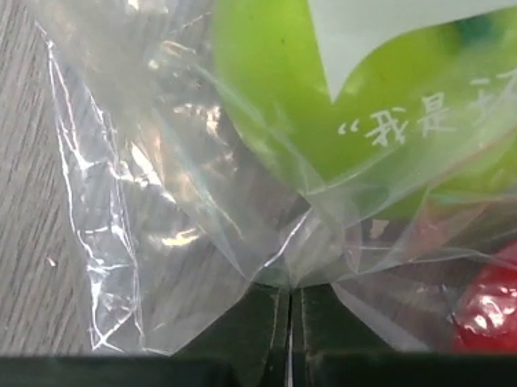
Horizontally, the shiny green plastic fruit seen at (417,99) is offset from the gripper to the right.
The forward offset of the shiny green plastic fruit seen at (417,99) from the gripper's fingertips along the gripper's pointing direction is 0.7 centimetres.
